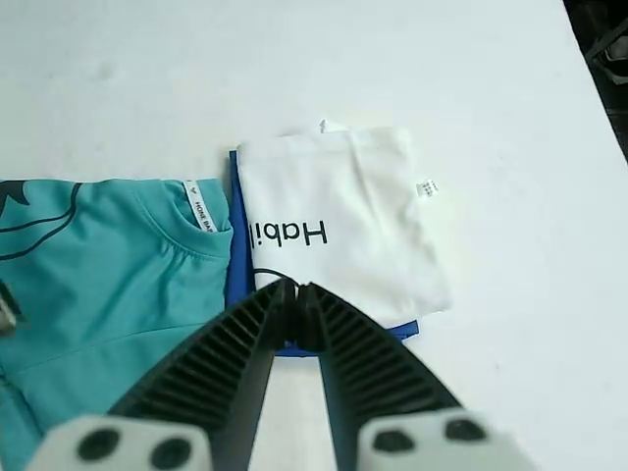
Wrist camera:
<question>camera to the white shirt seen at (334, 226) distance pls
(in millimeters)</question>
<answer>340</answer>
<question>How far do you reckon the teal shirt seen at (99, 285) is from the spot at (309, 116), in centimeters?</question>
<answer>23.0</answer>
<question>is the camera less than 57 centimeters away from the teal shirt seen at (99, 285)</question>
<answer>yes</answer>
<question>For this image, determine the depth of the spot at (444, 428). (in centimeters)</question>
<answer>7.6</answer>
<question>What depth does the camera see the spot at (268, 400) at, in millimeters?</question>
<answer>317</answer>
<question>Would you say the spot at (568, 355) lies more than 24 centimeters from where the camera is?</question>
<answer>yes</answer>
